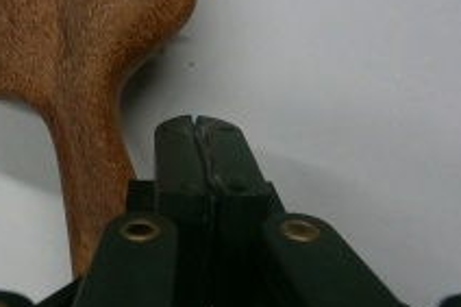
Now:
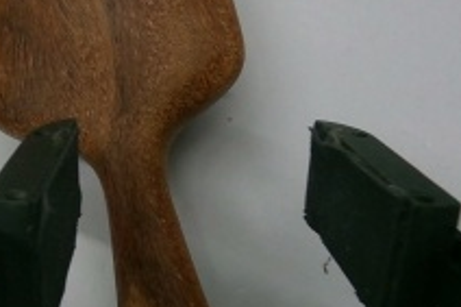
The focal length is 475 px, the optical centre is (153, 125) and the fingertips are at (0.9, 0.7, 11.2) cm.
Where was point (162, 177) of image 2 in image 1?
[111, 120]
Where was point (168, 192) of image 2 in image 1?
[119, 136]
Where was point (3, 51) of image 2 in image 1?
out of view
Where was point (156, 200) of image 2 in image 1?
[105, 144]
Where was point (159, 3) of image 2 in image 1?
out of view
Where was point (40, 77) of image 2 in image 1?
out of view
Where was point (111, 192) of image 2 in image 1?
[59, 139]
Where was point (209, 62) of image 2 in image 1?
out of view
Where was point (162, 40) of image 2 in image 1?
out of view
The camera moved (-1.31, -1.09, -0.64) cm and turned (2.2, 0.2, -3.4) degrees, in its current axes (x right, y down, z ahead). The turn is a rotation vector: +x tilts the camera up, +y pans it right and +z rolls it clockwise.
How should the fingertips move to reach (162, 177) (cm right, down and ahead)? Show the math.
In image 1: (111, 120)
Lens distortion: small
With the camera's turn undone = (111, 120) rotated by (-2.2, -0.2, 3.4) degrees = (109, 136)
Shift in x = 109 − 162 = -53 px
Pixels from centre = 109 − 153 = -44 px
Depth = (focal length × move right − pixels from centre × move ahead) / shift = (475 × (-1.31) − (-44) × (-0.64)) / (-53) = (-622.25 − 28.16) / (-53) = -650.41 / (-53) = 12.3 cm
Right of the camera = (x − centre x) × depth / focal length = (162 − 153) × 12.3 / 475 = 0.2 cm
Down from the camera = (y − centre y) × depth / focal length = (177 − 125) × 12.3 / 475 = 1.3 cm
Offset = (right, down, depth) − fingertips = (0.2, 1.3, 12.3) − (0.9, 0.7, 11.2) = (-0.7, 0.6, 1.1) cm
Would closing now pinch that exact spot? maybe
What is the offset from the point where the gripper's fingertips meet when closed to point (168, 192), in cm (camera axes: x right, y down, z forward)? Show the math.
In image 1: (119, 136)
Lens distortion: small
With the camera's turn undone = (119, 136) rotated by (-2.2, -0.2, 3.4) degrees = (116, 152)
Shift in x = 116 − 168 = -52 px
Pixels from centre = 116 − 153 = -37 px
Depth = (focal length × move right − pixels from centre × move ahead) / shift = (475 × (-1.31) − (-37) × (-0.64)) / (-52) = (-622.25 − 23.68) / (-52) = -645.93 / (-52) = 12.4 cm
Right of the camera = (x − centre x) × depth / focal length = (168 − 153) × 12.4 / 475 = 0.4 cm
Down from the camera = (y − centre y) × depth / focal length = (192 − 125) × 12.4 / 475 = 1.7 cm
Offset = (right, down, depth) − fingertips = (0.4, 1.7, 12.4) − (0.9, 0.7, 11.2) = (-0.5, 1.0, 1.2) cm
Would closing now pinch that exact spot? maybe
